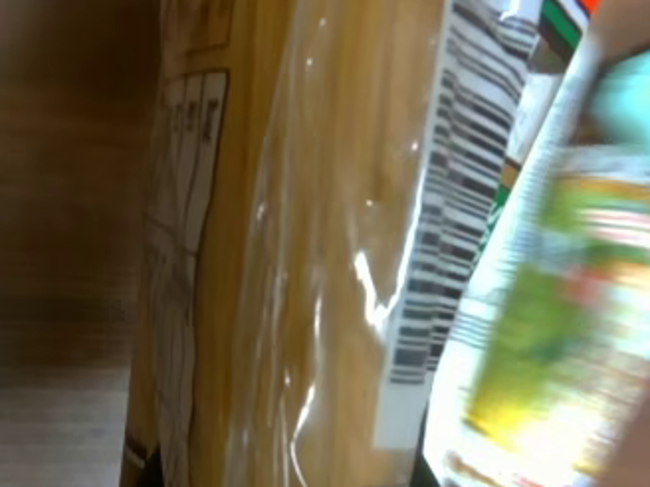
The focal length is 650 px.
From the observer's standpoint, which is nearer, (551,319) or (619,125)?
(551,319)

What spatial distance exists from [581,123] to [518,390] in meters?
0.109

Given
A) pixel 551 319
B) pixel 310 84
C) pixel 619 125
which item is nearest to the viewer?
pixel 310 84

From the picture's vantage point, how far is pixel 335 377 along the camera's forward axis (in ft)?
0.200

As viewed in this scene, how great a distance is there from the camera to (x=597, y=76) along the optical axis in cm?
26.2

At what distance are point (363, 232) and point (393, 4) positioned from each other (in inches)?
0.86

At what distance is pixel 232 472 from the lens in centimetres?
6.0

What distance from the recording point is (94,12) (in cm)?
20.5

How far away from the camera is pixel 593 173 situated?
0.224 metres

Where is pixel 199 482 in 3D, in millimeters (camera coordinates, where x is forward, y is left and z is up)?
(61, 12, -23)

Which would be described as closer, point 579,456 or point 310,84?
point 310,84

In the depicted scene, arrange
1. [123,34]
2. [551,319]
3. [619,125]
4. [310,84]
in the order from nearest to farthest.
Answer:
[310,84] < [123,34] < [551,319] < [619,125]

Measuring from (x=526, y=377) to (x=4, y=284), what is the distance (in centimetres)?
18.7

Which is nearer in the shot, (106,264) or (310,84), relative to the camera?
(310,84)

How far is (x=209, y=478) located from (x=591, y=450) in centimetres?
21.3

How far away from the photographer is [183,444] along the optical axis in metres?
0.064

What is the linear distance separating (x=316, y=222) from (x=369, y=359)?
0.046ft

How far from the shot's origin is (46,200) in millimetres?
214

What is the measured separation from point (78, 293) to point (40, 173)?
45 millimetres

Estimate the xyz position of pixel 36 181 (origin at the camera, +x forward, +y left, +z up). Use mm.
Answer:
(212, 98, 21)

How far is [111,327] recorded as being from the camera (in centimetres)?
23.1

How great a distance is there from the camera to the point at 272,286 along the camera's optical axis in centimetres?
6.1

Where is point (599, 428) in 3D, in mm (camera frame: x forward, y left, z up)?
(236, -96, -65)
